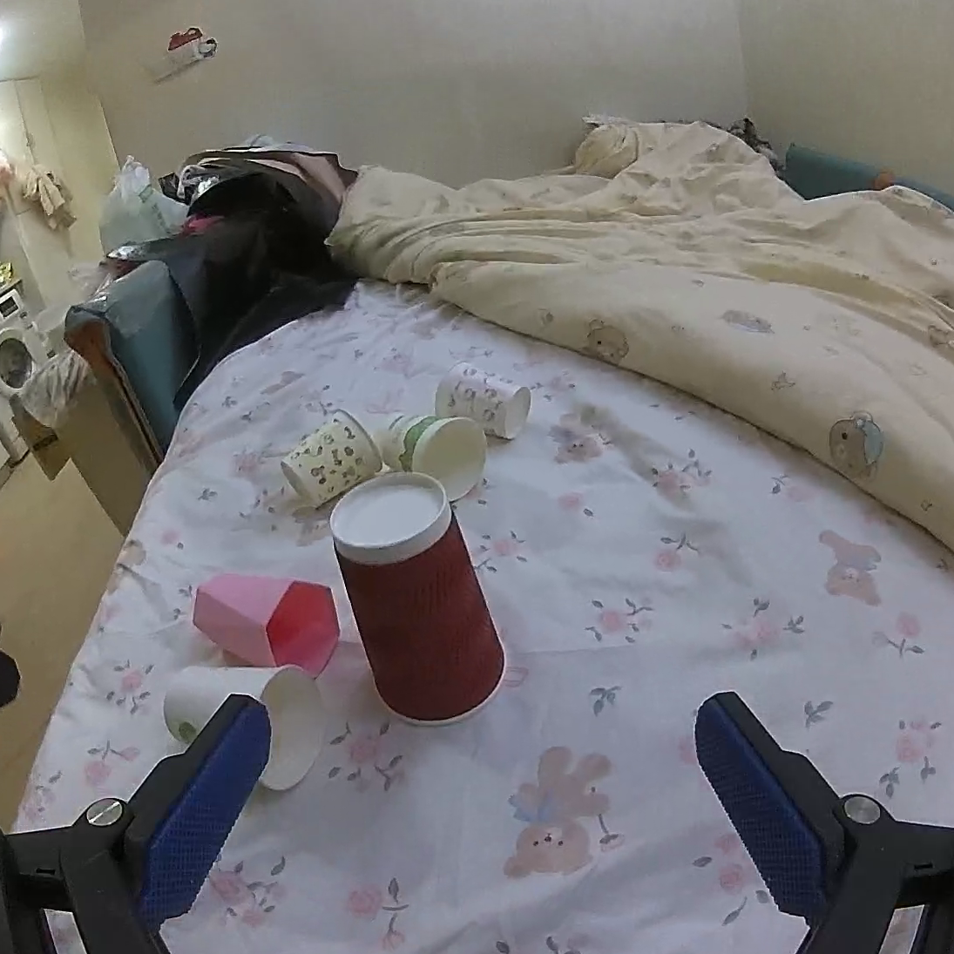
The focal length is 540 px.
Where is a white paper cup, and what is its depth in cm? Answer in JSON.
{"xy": [477, 395], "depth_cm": 48.5}
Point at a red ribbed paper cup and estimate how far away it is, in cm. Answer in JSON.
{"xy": [423, 619], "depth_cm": 26.5}
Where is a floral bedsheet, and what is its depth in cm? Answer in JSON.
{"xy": [525, 898], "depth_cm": 22.2}
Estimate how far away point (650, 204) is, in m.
0.92
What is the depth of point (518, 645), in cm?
34.3
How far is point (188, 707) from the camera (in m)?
0.27
